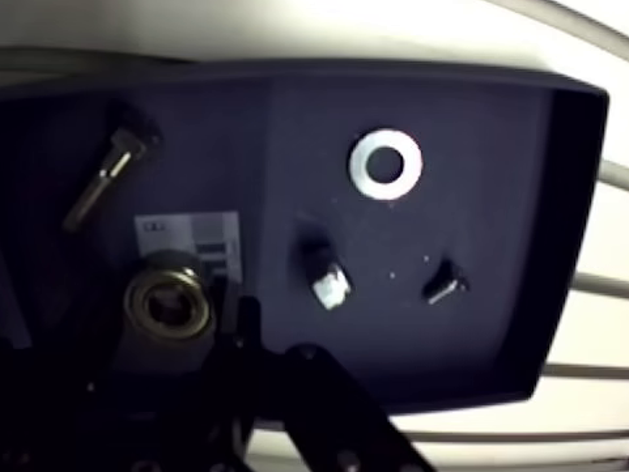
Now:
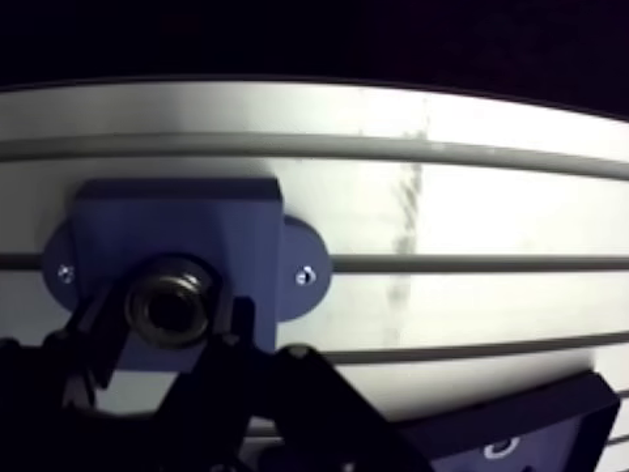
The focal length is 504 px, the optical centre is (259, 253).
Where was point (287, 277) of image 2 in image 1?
out of view
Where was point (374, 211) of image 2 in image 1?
out of view
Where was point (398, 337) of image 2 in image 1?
out of view
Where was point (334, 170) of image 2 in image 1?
out of view
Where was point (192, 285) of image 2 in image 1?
moved
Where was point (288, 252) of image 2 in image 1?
out of view
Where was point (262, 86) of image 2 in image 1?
out of view
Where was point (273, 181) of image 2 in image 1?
out of view
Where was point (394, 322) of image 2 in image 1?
out of view
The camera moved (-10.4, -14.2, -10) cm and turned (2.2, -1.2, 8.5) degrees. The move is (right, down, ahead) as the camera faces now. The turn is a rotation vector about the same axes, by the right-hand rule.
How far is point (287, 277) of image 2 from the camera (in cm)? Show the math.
Match in image 1: out of view, so can't triangulate
Estimated depth ≈ 19.9 cm
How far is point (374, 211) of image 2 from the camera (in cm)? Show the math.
Match in image 1: out of view, so can't triangulate
Estimated depth ≈ 19.8 cm
